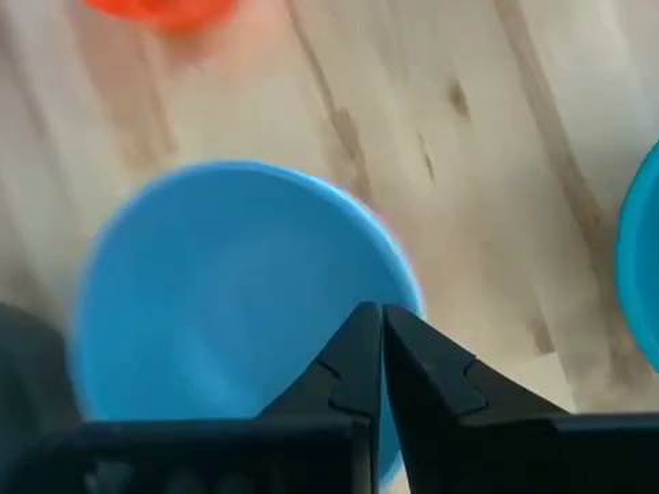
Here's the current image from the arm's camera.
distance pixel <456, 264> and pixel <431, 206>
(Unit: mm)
36 millimeters
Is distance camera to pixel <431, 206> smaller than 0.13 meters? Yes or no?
no
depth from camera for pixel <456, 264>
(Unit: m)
0.257 meters
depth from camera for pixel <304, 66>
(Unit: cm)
27.0 centimeters
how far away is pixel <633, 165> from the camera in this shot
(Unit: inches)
9.2 inches
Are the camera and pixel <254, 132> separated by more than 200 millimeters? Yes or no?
yes
